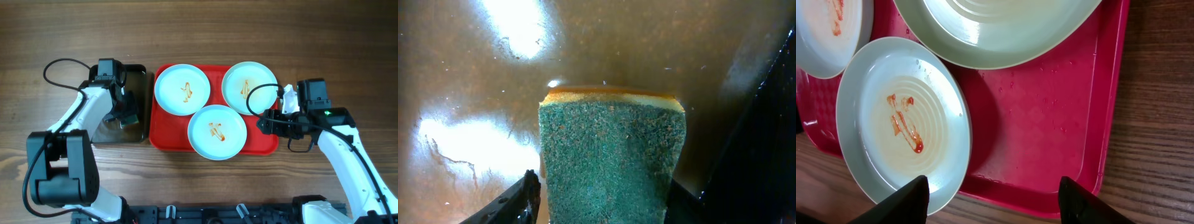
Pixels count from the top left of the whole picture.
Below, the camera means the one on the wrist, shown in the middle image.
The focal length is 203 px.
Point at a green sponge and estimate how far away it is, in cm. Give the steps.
Location: (612, 158)
Edge pixels: (541, 154), (679, 154)
Span in pixels = 679 - 541 = 138 px
Real span: about 5.3 cm
Depth = focal length * real span / span in pixels = 203 * 5.3 / 138 = 7.8 cm
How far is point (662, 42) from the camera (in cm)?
9.2
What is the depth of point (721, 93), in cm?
9.8
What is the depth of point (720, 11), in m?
0.088
